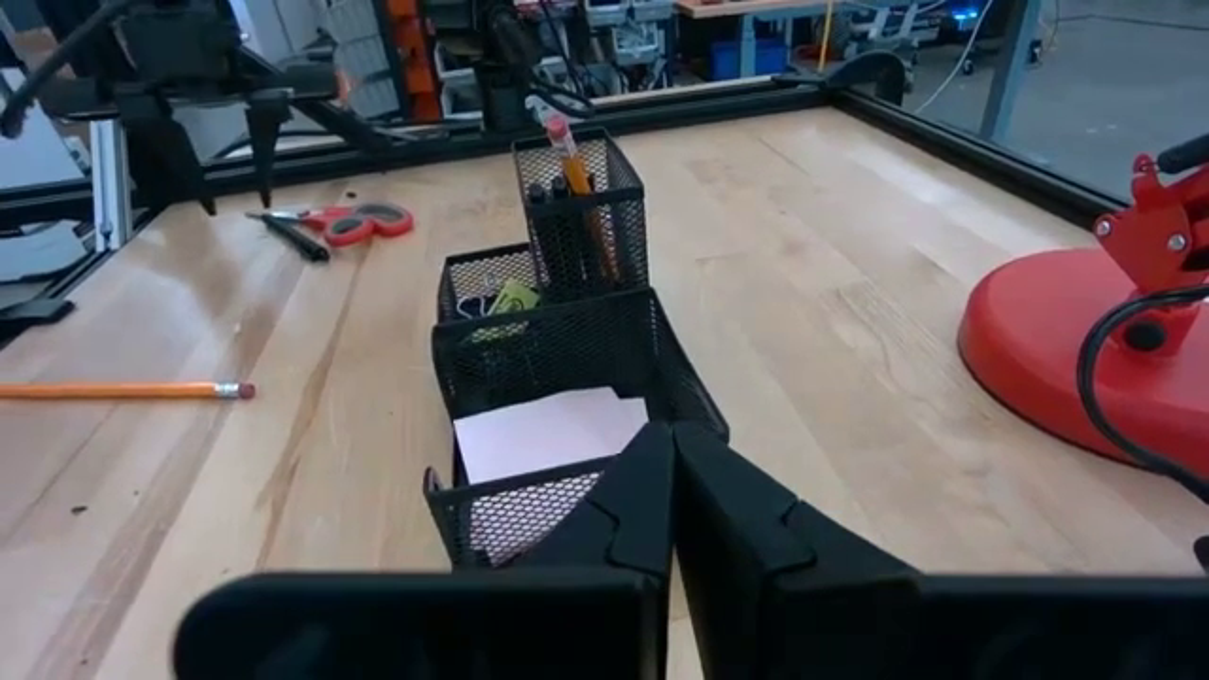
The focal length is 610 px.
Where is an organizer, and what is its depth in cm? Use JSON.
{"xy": [586, 227], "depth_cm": 26.3}
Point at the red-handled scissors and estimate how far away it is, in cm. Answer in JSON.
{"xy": [346, 223], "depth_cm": 49.8}
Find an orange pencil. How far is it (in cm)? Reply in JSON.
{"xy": [68, 390], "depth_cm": 34.3}
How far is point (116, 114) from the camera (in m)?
0.409
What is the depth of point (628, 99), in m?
0.705
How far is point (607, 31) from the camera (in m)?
1.914
